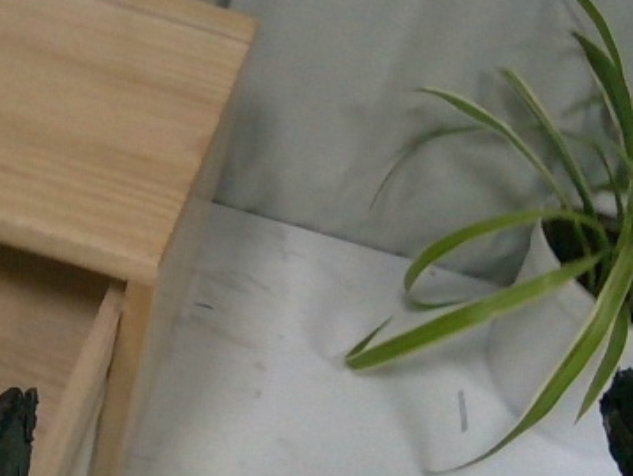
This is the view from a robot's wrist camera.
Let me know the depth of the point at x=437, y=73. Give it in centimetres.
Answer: Approximately 53.3 cm
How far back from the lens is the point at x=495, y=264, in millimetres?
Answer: Approximately 648 mm
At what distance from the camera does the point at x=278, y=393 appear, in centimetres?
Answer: Approximately 49.6 cm
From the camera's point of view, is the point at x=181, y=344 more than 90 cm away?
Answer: No
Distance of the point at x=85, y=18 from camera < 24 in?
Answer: Yes
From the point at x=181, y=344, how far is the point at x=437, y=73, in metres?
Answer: Approximately 0.274 m
